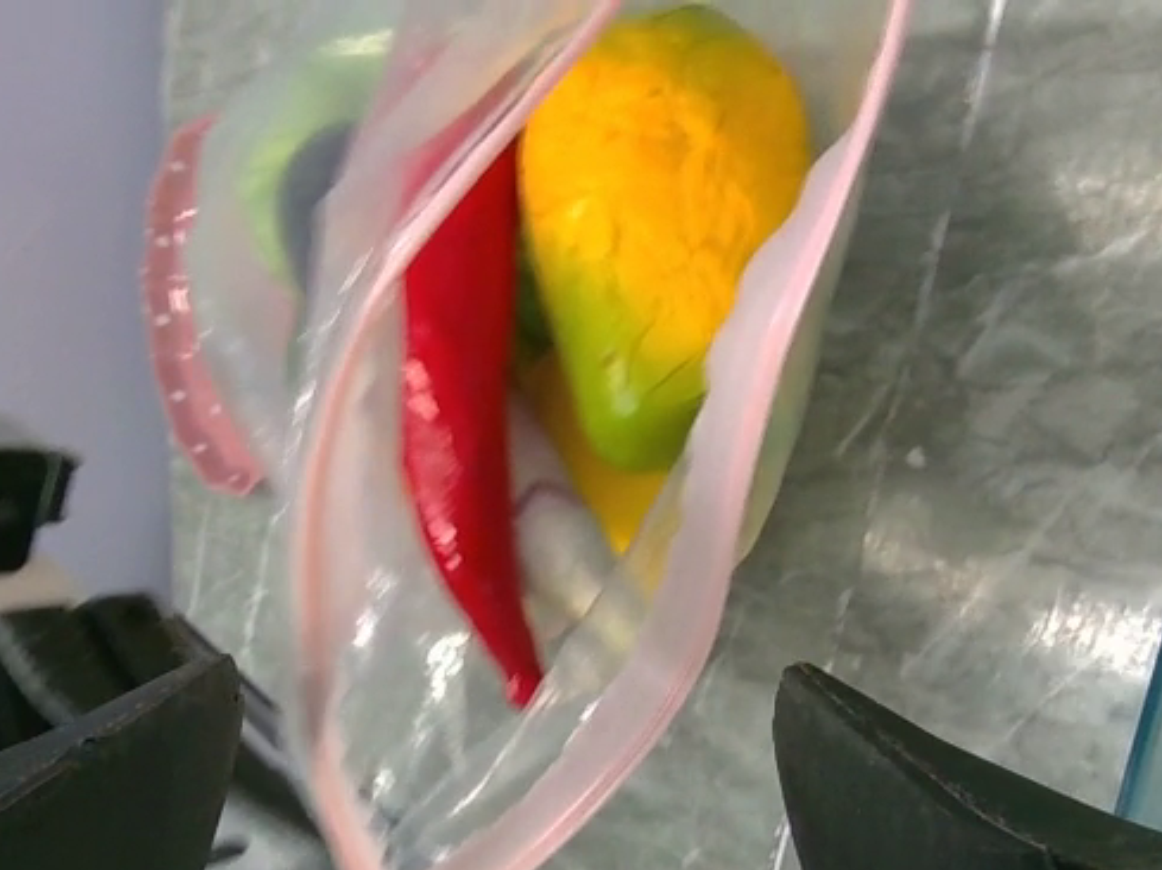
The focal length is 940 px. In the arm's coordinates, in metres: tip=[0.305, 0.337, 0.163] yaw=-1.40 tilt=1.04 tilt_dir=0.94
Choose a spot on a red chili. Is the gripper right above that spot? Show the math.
Red chili: pixel (459, 279)
Spot straight below the gripper: (955, 560)
Offset right in the image ≈ -0.052 m
Offset up in the image ≈ 0.067 m
Image right, in the arm's axes = (cos(yaw), sin(yaw)) = (cos(-1.40), sin(-1.40)) = (0.170, -0.985)
Image up, in the arm's axes = (-sin(yaw), cos(yaw)) = (0.985, 0.170)
Move = offset right × image right + offset up × image up = -0.052 × (0.170, -0.985) + 0.067 × (0.985, 0.170) = (0.057, 0.063) m
Goal = tip + move = (0.305, 0.337) + (0.057, 0.063) = (0.362, 0.400) m
Distance to move = √(0.057² + 0.063²) = 0.085 m
Lined up (within 0.02 m)? 0.085 ≥ 0.02, so no
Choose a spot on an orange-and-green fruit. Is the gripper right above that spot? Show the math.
Orange-and-green fruit: pixel (666, 153)
Spot straight below the gripper: (955, 560)
Offset right in the image ≈ -0.019 m
Offset up in the image ≈ 0.090 m
Image right, in the arm's axes = (cos(yaw), sin(yaw)) = (cos(-1.40), sin(-1.40)) = (0.170, -0.985)
Image up, in the arm's axes = (-sin(yaw), cos(yaw)) = (0.985, 0.170)
Move = offset right × image right + offset up × image up = -0.019 × (0.170, -0.985) + 0.090 × (0.985, 0.170) = (0.085, 0.034) m
Goal = tip + move = (0.305, 0.337) + (0.085, 0.034) = (0.390, 0.371) m
Distance to move = √(0.085² + 0.034²) = 0.092 m
Lined up (within 0.02 m)? 0.092 ≥ 0.02, so no
